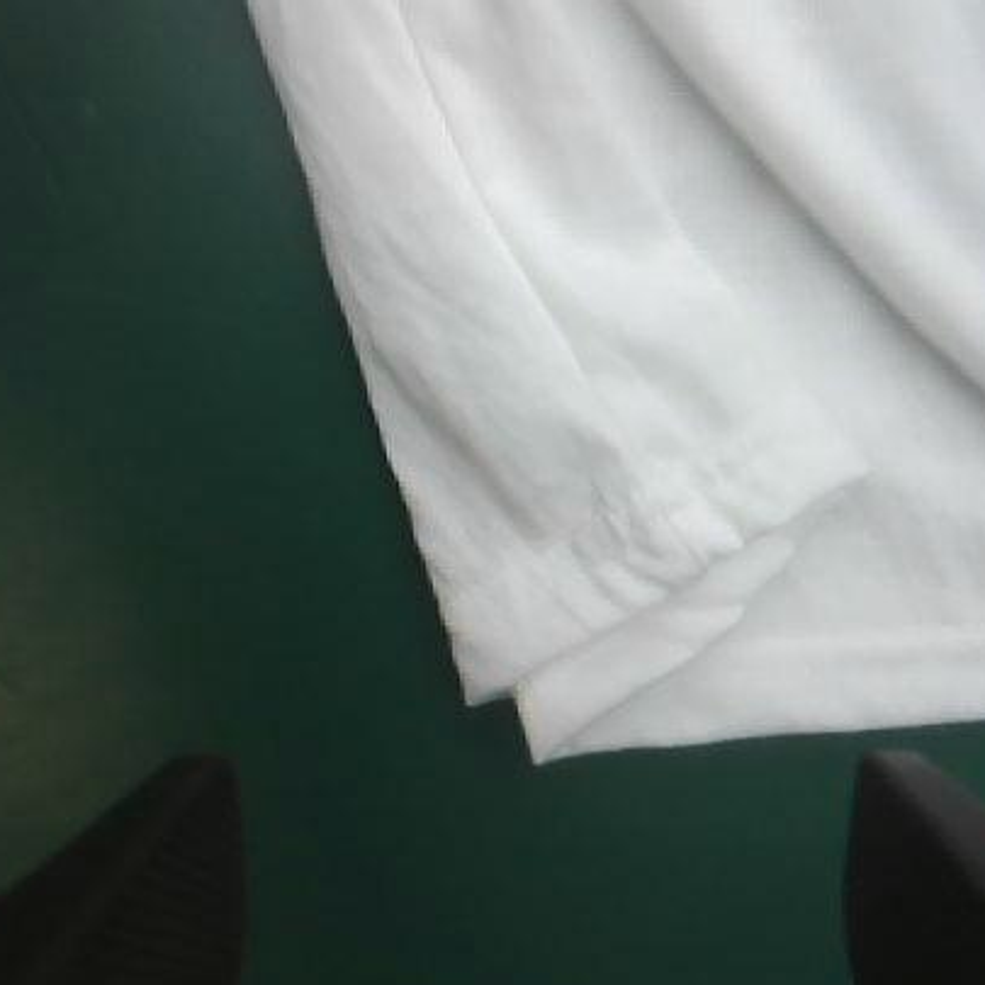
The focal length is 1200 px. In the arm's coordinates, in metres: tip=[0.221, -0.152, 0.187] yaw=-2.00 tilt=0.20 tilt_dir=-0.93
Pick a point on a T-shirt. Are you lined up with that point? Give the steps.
T-shirt: pixel (847, 363)
Going straight down, the gripper lands at: (495, 597)
Error right in the picture ≈ 0.066 m
Error up in the picture ≈ 0.040 m
Picture right, in the arm's axes = (cos(yaw), sin(yaw)) = (cos(-2.00), sin(-2.00)) = (-0.416, -0.909)
Picture up, in the arm's axes = (-sin(yaw), cos(yaw)) = (0.909, -0.416)
Move = error right × picture right + error up × picture up = 0.066 × (-0.416, -0.909) + 0.040 × (0.909, -0.416) = (0.009, -0.077) m
Goal = tip + move = (0.221, -0.152) + (0.009, -0.077) = (0.230, -0.229) m
Length of the move = √(0.009² + (-0.077)²) = 0.078 m
Lined up (within 0.02 m)? 0.078 ≥ 0.02, so no
